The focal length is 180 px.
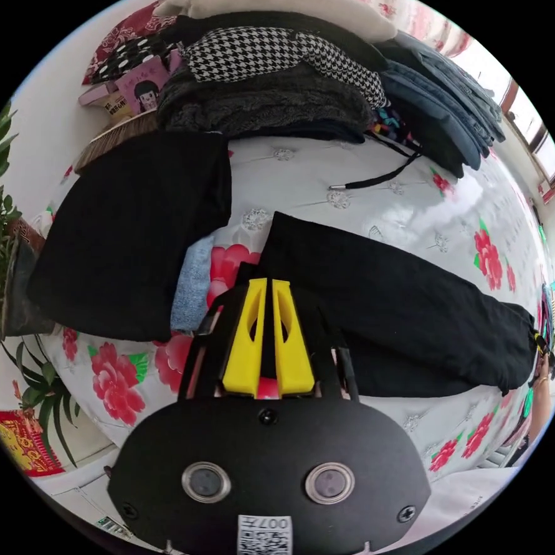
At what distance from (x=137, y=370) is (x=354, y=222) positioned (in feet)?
1.17

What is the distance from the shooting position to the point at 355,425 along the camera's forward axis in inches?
1.62

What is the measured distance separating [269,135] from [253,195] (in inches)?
5.93

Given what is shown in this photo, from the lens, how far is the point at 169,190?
138mm

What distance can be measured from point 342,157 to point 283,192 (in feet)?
0.45

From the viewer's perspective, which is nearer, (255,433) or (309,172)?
(255,433)

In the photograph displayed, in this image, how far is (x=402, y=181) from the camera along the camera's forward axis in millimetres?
239

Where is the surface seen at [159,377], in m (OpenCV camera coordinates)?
(-0.149, 0.128, 0.170)

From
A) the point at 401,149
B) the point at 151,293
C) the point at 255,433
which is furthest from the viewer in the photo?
the point at 401,149

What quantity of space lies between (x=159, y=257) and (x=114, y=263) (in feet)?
0.13

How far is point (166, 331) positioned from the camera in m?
0.12

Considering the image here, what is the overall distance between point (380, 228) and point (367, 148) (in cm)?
18.5

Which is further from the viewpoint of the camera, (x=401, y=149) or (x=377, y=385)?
(x=401, y=149)

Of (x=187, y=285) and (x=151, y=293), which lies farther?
(x=187, y=285)

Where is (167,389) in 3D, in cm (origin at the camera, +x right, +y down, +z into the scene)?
(-13.7, 14.1, 16.7)

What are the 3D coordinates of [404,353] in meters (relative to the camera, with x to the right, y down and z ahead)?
(0.153, 0.090, 0.166)

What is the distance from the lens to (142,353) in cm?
17.7

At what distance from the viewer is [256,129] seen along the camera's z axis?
22.5 cm

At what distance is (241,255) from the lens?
20.2cm

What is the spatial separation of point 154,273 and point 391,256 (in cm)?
25.6

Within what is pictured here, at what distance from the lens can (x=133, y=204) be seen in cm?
12.0

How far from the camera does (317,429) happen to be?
4.1 centimetres

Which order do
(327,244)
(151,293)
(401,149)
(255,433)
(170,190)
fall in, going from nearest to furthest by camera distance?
(255,433)
(151,293)
(170,190)
(327,244)
(401,149)
